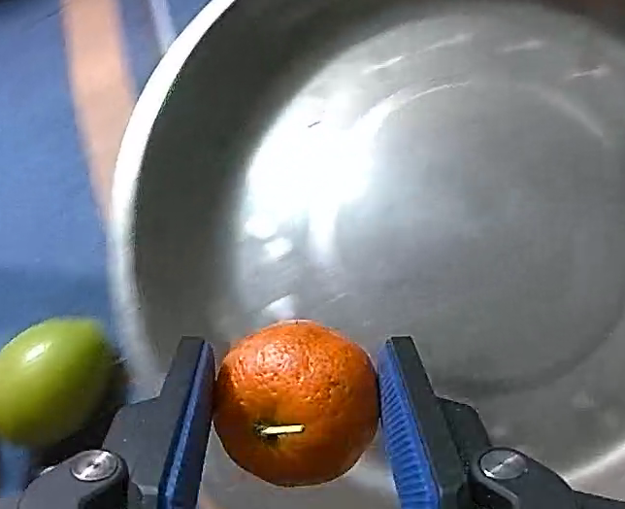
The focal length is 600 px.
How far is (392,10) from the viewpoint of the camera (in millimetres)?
220

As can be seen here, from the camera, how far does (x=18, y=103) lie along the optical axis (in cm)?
24.8

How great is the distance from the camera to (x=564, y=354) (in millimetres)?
182

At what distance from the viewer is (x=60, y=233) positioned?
224mm

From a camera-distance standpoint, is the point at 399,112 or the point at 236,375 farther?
the point at 399,112

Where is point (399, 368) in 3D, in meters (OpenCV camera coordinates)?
(0.016, 0.022, 0.111)

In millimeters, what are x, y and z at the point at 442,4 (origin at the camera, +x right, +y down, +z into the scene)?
(53, -99, 218)

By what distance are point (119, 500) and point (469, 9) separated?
21.3cm

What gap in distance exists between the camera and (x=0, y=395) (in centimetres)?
18.2

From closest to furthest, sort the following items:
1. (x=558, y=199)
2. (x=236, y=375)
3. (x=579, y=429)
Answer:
1. (x=236, y=375)
2. (x=579, y=429)
3. (x=558, y=199)

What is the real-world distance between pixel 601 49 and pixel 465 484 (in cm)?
18.8

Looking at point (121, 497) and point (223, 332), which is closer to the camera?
point (121, 497)

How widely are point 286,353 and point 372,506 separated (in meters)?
0.08

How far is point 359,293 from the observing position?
201 mm

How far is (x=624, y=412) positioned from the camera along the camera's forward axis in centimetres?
17.1

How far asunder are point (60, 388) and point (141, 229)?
6.0 centimetres

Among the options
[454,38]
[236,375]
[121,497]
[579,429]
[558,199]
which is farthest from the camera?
[454,38]

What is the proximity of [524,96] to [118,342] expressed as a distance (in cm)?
17.6

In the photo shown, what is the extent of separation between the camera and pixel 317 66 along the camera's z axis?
22.3cm

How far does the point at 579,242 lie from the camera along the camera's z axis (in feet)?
0.62

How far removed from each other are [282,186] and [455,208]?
63mm

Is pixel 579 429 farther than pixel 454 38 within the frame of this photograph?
No

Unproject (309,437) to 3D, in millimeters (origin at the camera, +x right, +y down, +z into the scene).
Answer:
(0, 36, 112)
